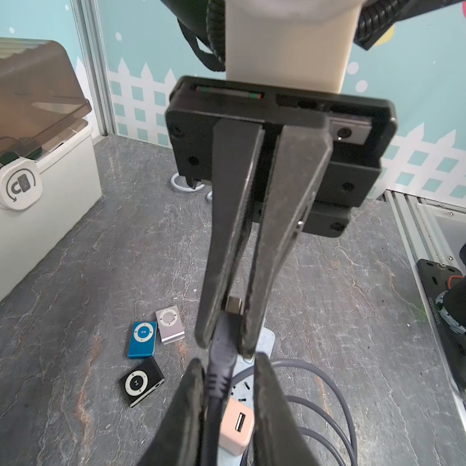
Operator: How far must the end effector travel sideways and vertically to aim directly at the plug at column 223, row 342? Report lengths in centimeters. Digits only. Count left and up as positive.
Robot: (0.1, 1.4)
